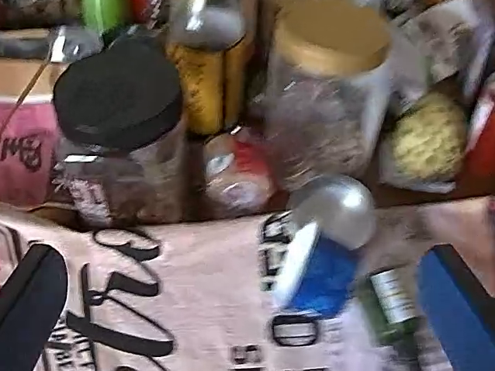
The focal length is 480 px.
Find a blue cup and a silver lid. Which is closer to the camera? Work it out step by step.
Blue cup: at (320, 270), depth: about 30.2 cm
Silver lid: at (335, 208), depth: about 39.4 cm
Depths: 30.2 < 39.4
Closer: blue cup
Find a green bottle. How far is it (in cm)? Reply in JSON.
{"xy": [389, 305], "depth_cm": 29.3}
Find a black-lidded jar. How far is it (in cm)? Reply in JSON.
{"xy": [122, 142], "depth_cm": 28.7}
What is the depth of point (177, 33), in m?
0.395
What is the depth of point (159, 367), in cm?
30.6
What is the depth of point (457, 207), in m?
0.410
